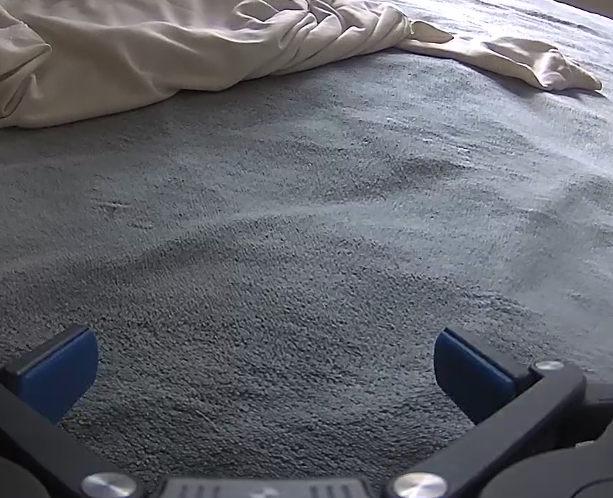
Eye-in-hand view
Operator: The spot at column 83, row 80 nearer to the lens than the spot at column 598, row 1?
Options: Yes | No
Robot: Yes
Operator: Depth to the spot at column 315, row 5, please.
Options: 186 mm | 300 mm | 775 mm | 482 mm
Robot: 482 mm
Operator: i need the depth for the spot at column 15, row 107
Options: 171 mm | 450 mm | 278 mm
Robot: 278 mm
